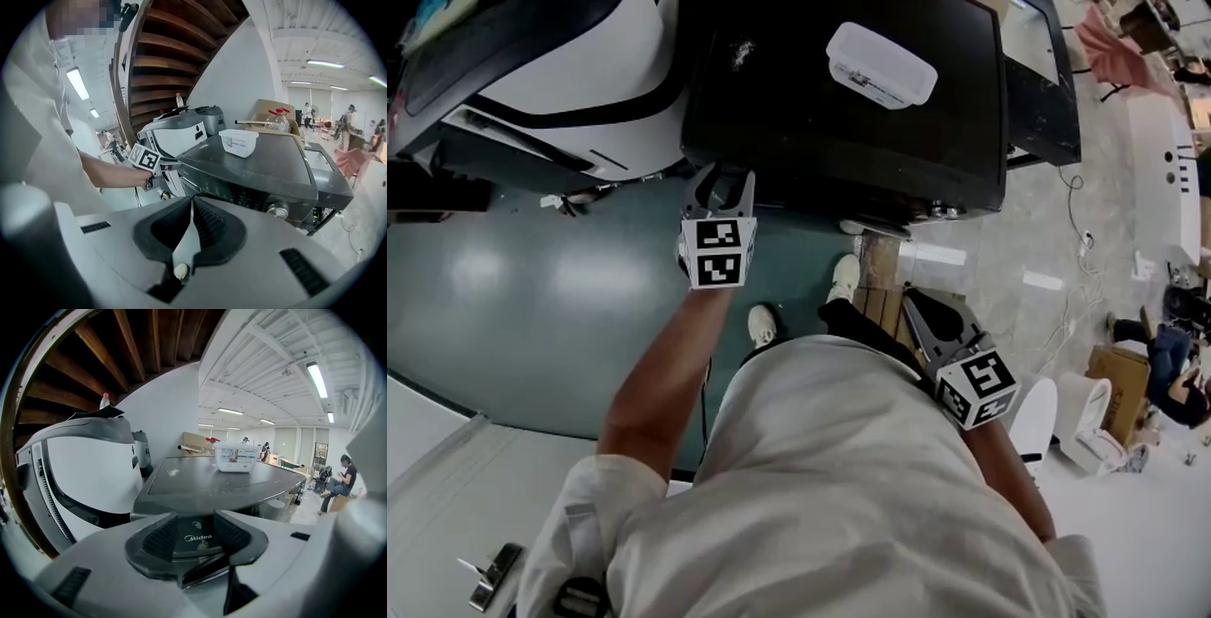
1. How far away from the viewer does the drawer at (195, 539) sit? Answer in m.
approx. 0.123 m
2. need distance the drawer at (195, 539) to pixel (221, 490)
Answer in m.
approx. 0.108 m
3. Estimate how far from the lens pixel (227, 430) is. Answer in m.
approx. 5.061 m
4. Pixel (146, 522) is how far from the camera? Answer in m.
approx. 0.073 m
